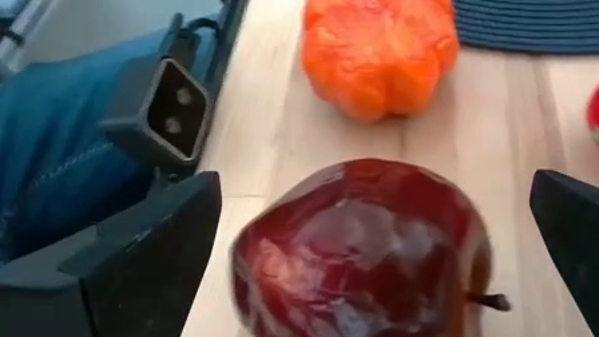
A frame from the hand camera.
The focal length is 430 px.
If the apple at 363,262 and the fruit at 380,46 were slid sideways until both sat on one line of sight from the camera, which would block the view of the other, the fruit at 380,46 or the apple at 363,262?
The apple

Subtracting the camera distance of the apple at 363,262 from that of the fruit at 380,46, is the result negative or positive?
Positive

